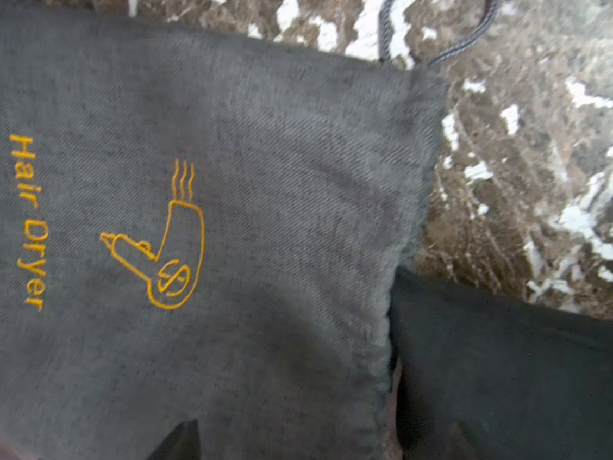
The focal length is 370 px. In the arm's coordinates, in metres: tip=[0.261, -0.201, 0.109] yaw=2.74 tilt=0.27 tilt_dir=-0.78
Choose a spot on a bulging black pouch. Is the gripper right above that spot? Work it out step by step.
Bulging black pouch: pixel (601, 416)
Spot straight below the gripper: (353, 317)
Gap right in the picture ≈ 0.082 m
Gap up in the picture ≈ -0.011 m
Picture right, in the arm's axes = (cos(yaw), sin(yaw)) = (cos(2.74), sin(2.74)) = (-0.920, 0.391)
Picture up, in the arm's axes = (-sin(yaw), cos(yaw)) = (-0.391, -0.920)
Move = gap right · picture right + gap up · picture up = 0.082 · (-0.920, 0.391) + (-0.011) · (-0.391, -0.920) = (-0.071, 0.042) m
Goal = tip + move = (0.261, -0.201) + (-0.071, 0.042) = (0.190, -0.159) m
Distance to move = √((-0.071)² + 0.042²) = 0.082 m
Lined up (within 0.02 m)? 0.082 ≥ 0.02, so no
